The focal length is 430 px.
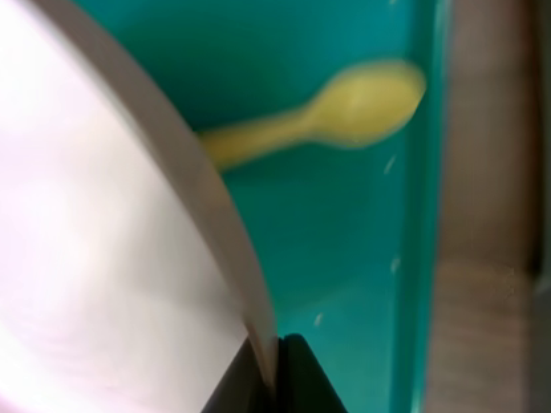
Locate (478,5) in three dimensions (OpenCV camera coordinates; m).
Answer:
(0.089, -0.088, 0.186)

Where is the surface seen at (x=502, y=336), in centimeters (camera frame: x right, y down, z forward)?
(11.6, 6.6, 22.0)

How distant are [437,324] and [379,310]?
0.100 feet

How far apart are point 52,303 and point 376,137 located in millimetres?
155

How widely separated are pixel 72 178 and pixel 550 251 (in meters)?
0.207

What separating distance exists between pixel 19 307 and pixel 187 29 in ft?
0.502

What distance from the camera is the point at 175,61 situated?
0.745ft

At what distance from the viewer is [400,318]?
8.98 inches

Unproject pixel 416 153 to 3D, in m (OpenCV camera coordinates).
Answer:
(0.067, -0.025, 0.206)

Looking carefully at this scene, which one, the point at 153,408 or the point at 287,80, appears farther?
the point at 287,80

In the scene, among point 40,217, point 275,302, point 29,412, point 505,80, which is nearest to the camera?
point 40,217

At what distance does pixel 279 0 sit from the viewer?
206 mm

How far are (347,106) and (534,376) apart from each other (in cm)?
16.7

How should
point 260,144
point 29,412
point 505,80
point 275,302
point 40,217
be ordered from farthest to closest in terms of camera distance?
point 275,302 > point 260,144 > point 505,80 > point 29,412 > point 40,217

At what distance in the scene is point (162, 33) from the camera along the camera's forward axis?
0.225 metres

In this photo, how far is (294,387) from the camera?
2.73 inches

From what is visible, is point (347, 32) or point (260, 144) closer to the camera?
point (347, 32)

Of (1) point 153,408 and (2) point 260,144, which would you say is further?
(2) point 260,144

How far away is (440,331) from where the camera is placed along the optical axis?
22.7cm

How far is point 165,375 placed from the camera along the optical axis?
0.432 feet

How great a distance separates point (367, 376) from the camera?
242 mm

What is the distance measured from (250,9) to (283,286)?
14.6 cm

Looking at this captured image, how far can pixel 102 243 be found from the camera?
12.5 cm
